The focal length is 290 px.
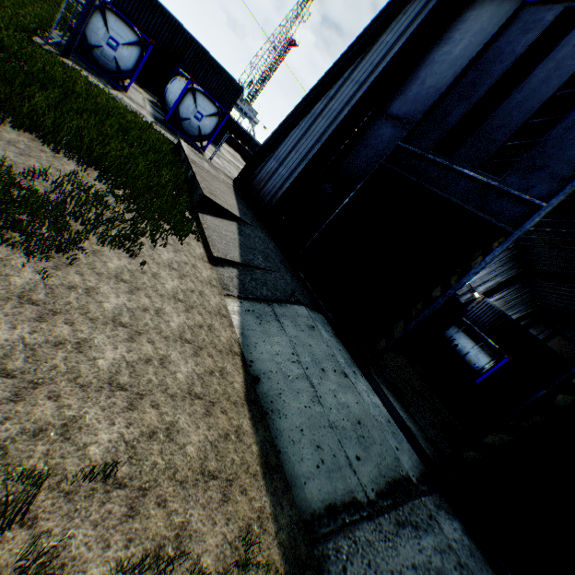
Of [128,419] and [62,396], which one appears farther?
[128,419]

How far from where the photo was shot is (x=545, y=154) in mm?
6191

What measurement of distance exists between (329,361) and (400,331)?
1948 millimetres

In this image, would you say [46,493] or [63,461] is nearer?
[46,493]

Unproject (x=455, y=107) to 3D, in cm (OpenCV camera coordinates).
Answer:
(464, -498, 811)

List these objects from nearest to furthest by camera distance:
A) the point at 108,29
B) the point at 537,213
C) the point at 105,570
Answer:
1. the point at 105,570
2. the point at 537,213
3. the point at 108,29

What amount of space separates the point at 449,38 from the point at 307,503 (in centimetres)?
1396

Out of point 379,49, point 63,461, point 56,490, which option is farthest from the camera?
point 379,49

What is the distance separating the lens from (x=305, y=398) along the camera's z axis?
208 inches

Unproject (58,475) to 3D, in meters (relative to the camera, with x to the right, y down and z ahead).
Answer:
(-1.86, 1.52, 2.40)

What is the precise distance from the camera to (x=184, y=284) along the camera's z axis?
5922 mm

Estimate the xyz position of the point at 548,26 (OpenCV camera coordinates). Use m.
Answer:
(6.36, -6.37, 7.14)

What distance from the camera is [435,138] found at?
323 inches

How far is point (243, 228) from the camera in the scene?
10.2m

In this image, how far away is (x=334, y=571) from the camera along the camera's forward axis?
3.39 metres

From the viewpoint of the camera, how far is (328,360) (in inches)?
253

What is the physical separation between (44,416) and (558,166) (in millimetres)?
9084

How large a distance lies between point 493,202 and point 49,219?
853cm

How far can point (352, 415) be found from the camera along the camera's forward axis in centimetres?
545

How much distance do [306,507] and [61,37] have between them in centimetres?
2388

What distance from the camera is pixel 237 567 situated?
280cm

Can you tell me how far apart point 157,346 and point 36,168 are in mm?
4308

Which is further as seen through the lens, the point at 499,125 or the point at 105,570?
the point at 499,125
